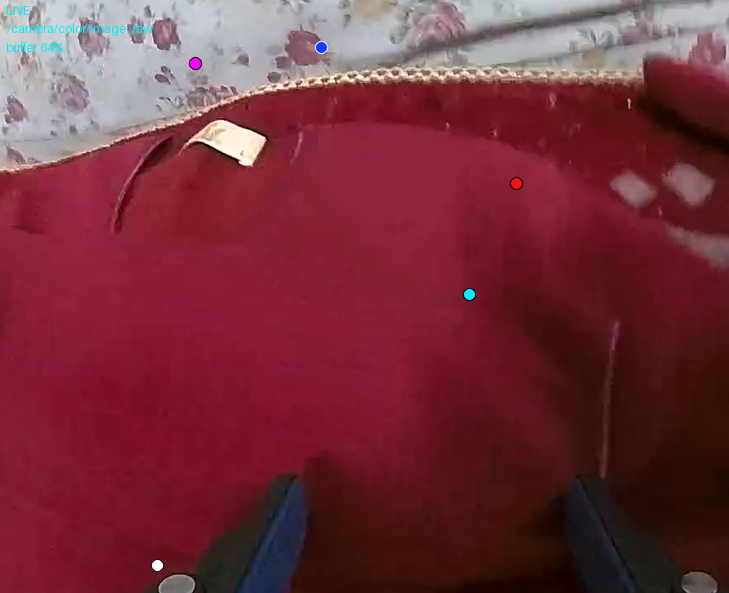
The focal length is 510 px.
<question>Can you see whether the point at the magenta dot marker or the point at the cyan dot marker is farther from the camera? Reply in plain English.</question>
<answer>My answer is the point at the magenta dot marker.</answer>
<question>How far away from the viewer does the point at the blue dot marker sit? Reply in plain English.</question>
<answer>Close to 0.263 m.</answer>
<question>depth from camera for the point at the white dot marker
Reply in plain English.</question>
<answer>It's roughly 0.129 m from the lens.</answer>
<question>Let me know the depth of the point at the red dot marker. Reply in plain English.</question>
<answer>Maybe 0.174 m.</answer>
